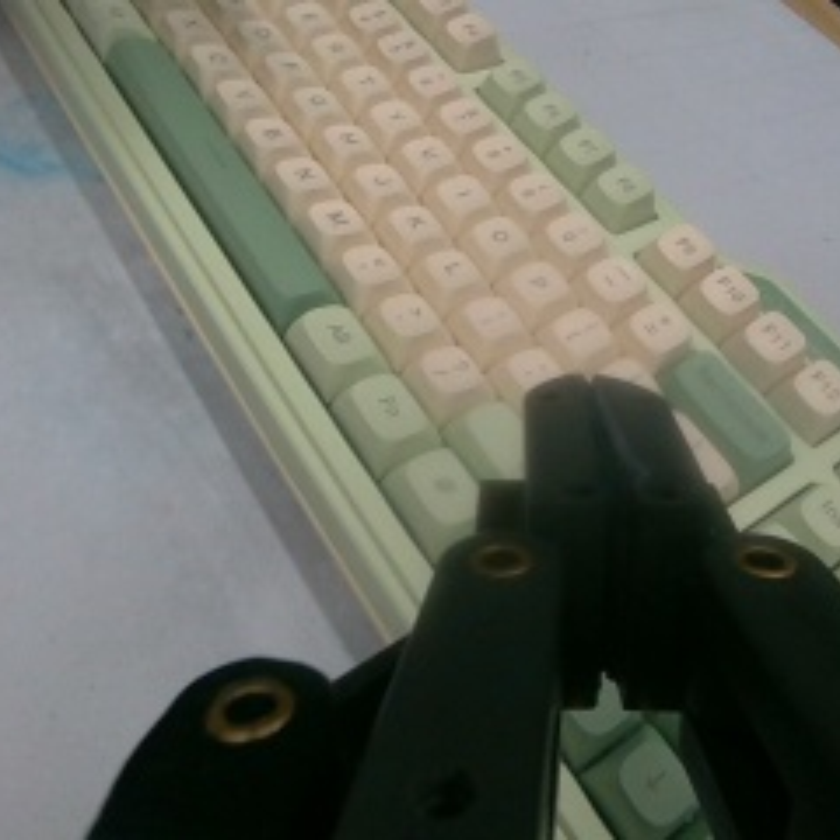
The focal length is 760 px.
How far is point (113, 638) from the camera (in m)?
0.157
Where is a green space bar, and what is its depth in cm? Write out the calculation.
Location: (274, 260)
Endpoints: (190, 194), (243, 159)
Apparent size = sqrt((243 - 190)^2 + (194 - 159)^2) = 64 px
True size ≈ 1.7 cm
Distance = focal length * true size / apparent size = 760 * 1.7 / 64 = 20.2 cm
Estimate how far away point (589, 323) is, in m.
0.201
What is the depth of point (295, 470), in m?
0.176
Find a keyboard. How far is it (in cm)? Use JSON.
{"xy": [421, 253], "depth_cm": 20.6}
